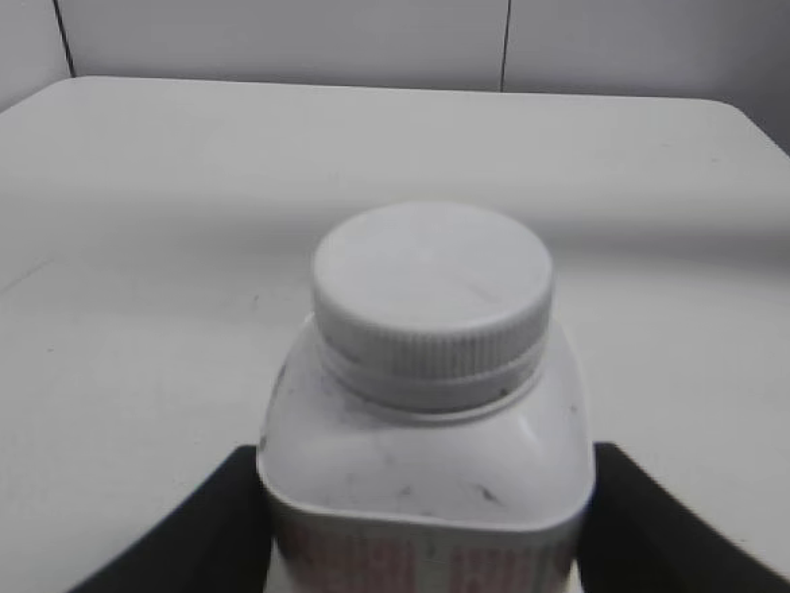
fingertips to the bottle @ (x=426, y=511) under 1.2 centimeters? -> no
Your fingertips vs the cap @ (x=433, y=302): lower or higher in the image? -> lower
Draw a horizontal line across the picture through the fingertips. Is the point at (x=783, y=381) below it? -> no
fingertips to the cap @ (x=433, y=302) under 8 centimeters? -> yes
